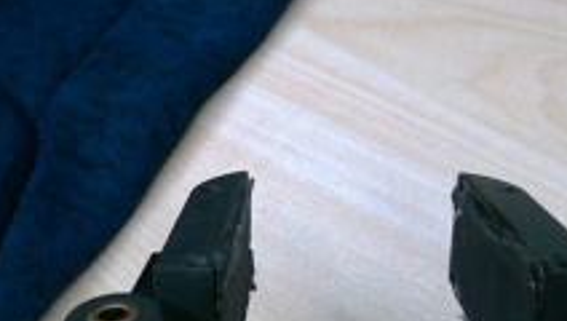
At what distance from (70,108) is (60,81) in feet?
0.04

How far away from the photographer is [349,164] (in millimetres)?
160

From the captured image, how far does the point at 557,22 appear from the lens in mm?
180

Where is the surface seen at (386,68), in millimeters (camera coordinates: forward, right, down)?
(178, 32, -28)

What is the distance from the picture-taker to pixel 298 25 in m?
0.20

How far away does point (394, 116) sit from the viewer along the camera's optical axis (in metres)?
0.17

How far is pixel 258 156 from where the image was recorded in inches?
6.53

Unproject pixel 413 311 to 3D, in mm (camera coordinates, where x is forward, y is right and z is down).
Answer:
(133, 30, 35)

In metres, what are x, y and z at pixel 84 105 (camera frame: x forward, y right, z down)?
(0.169, -0.057, -0.016)

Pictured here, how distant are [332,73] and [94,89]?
7.1cm

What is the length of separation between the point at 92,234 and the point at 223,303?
0.09 m

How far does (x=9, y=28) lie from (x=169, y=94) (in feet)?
0.22

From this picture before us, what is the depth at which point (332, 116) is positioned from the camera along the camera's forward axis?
0.17 m

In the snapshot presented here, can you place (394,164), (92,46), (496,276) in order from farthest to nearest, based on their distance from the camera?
(92,46), (394,164), (496,276)

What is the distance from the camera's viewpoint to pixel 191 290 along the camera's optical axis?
0.232 ft

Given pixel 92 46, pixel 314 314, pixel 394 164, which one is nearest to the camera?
pixel 314 314

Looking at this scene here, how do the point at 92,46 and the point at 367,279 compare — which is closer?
the point at 367,279

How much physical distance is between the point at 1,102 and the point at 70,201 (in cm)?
3.9

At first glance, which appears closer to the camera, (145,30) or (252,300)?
(252,300)

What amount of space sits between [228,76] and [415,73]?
0.06m

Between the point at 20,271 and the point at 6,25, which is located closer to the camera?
the point at 20,271

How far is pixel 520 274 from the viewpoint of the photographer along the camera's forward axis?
0.07 meters

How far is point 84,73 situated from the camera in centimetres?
17.6
